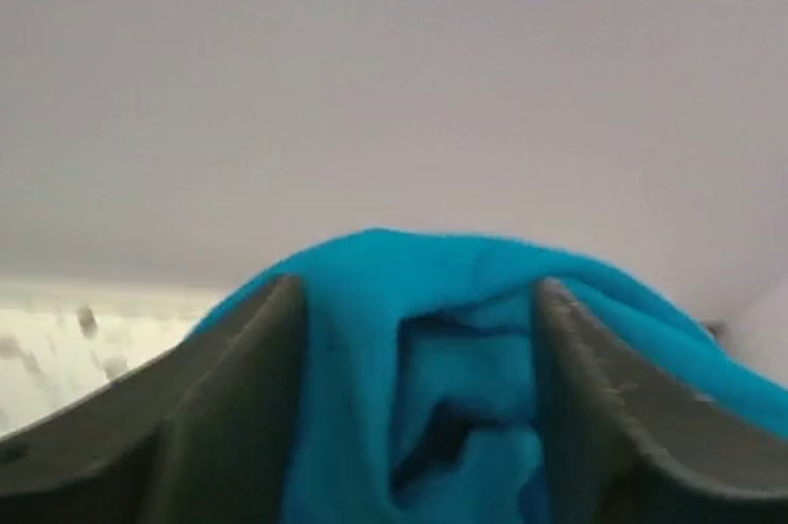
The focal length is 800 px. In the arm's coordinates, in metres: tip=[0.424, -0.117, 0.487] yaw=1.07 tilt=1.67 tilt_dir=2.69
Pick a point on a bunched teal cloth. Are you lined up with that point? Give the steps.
Bunched teal cloth: pixel (447, 461)
Going straight down, the gripper lands at: (415, 291)
Gap right in the picture ≈ 0.014 m
Gap up in the picture ≈ -0.023 m
Picture right, in the arm's axes = (cos(yaw), sin(yaw)) = (cos(1.07), sin(1.07)) = (0.480, 0.877)
Picture up, in the arm's axes = (-sin(yaw), cos(yaw)) = (-0.877, 0.480)
Move = gap right · picture right + gap up · picture up = 0.014 · (0.480, 0.877) + (-0.023) · (-0.877, 0.480) = (0.027, 0.001) m
Goal = tip + move = (0.424, -0.117) + (0.027, 0.001) = (0.451, -0.116) m
Distance to move = √(0.027² + 0.001²) = 0.027 m
Lined up (within 0.02 m)? 0.027 ≥ 0.02, so no
